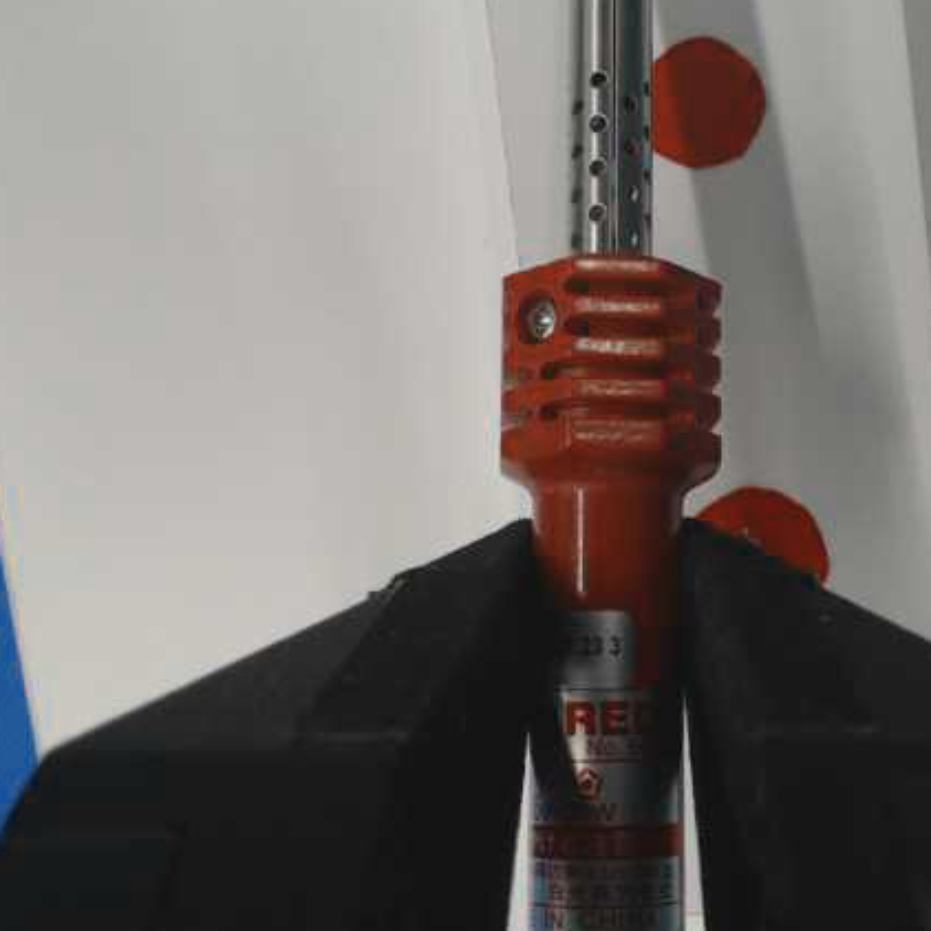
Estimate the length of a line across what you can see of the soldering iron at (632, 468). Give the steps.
Physical size ≈ 2.2 cm
Opposite edges: (504, 468), (715, 468)
Apparent size = 715 − 504 = 211 px
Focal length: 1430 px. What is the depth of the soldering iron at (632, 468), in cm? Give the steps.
Depth = focal length × physical size ÷ apparent size = 1430 × 2.2 ÷ 211 = 14.9 cm
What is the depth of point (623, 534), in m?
0.144
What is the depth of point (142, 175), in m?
0.211
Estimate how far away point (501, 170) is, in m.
0.207
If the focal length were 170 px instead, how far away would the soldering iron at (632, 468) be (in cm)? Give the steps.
Depth = focal length × physical size ÷ apparent size = 170 × 2.2 ÷ 211 = 1.8 cm
